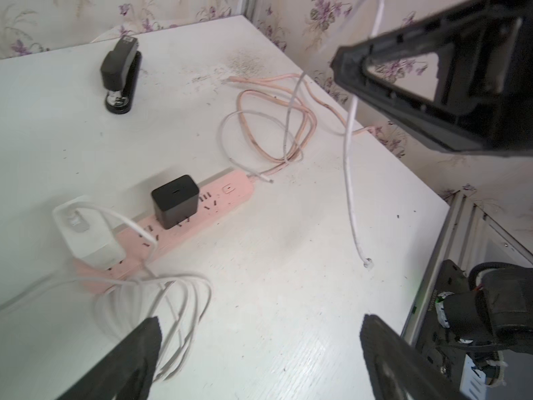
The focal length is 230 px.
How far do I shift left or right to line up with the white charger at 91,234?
15.5 cm left.
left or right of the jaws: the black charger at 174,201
Left.
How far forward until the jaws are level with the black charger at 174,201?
15.6 cm.
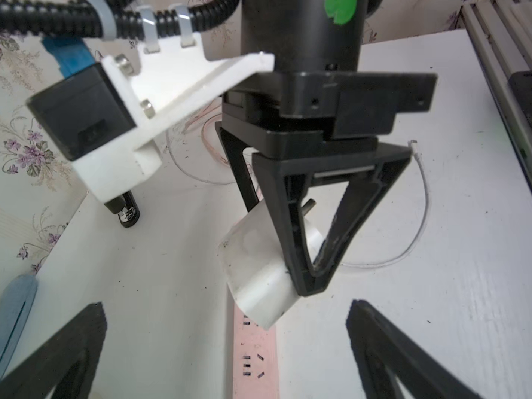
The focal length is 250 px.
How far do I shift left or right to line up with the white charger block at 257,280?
1.6 cm right.
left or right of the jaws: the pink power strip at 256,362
Right.
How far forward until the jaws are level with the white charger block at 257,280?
3.4 cm.
